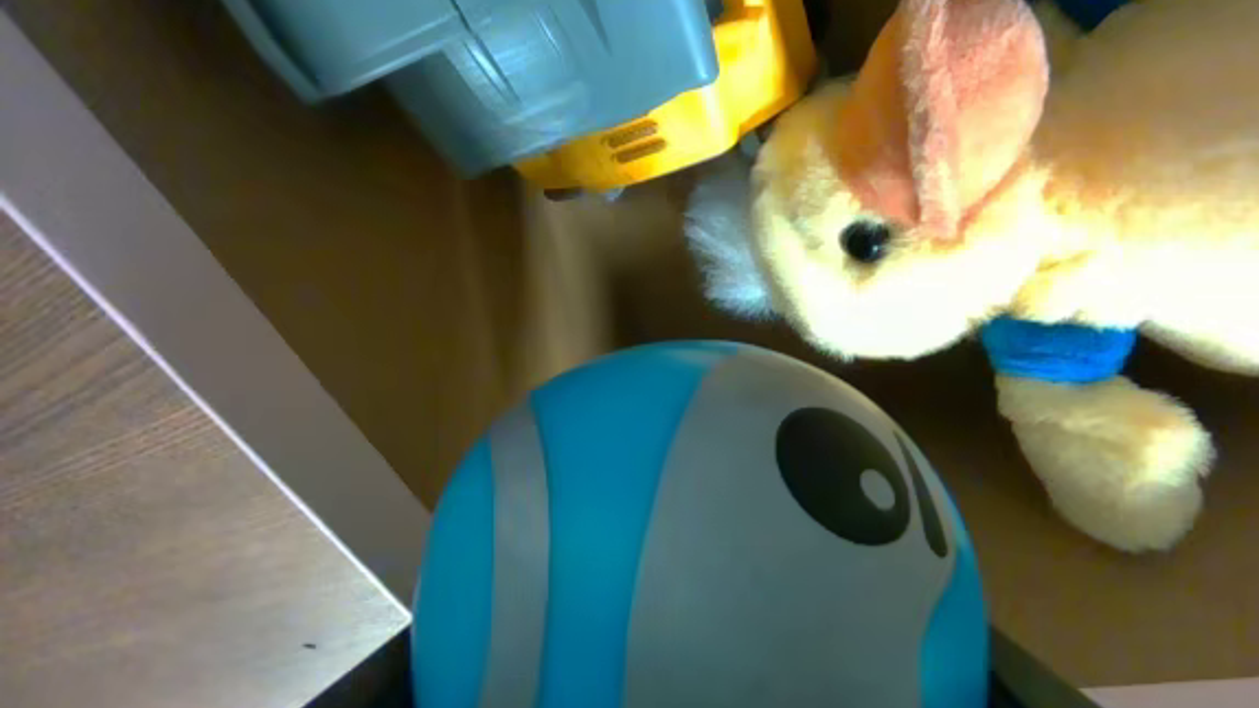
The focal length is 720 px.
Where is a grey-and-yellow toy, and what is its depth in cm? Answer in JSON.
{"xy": [505, 58], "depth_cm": 7.6}
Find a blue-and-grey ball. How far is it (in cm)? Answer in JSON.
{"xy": [702, 562], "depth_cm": 6.4}
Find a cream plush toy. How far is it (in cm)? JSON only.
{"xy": [1187, 167], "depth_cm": 9.4}
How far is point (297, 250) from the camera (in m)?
0.089
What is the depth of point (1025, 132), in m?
0.096
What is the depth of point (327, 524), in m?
0.088
